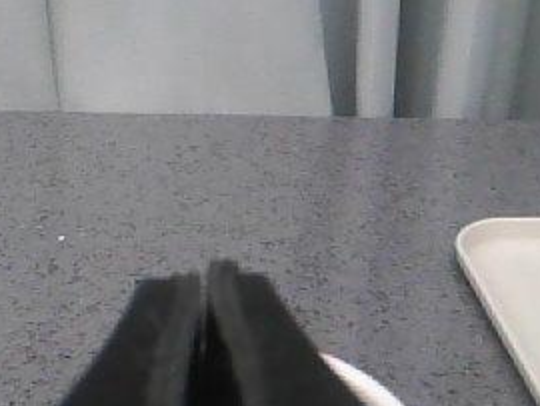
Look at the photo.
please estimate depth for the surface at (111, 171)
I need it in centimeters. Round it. Estimated at 58 centimeters.
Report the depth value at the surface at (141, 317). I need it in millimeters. About 108 millimeters from the camera.
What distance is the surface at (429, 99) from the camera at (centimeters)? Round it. Roughly 71 centimeters.
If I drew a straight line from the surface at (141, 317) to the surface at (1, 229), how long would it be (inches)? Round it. roughly 17 inches
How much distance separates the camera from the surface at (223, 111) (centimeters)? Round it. I'd say 67 centimeters.
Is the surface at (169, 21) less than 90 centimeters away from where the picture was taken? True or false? True.
